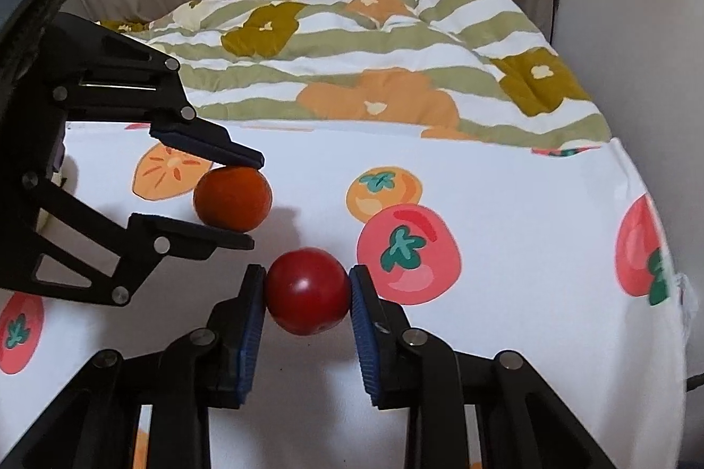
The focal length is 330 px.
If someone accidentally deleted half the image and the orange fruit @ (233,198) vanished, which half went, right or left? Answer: Left
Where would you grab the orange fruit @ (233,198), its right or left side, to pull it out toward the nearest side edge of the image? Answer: Left
